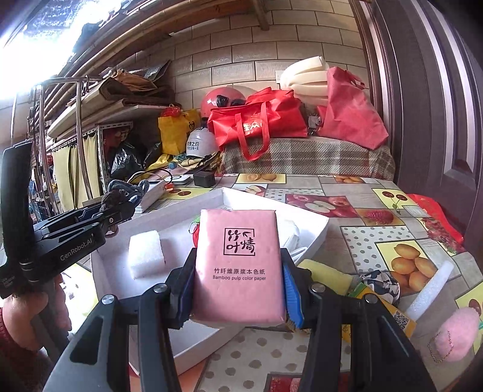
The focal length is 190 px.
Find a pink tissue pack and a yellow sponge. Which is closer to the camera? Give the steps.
Pink tissue pack: at (238, 279), depth: about 9.1 cm
Yellow sponge: at (324, 274), depth: about 15.6 cm
Depths: 9.1 < 15.6
Closer: pink tissue pack
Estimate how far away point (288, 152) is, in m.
0.70
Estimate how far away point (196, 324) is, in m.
0.16
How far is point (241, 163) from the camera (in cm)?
77.6
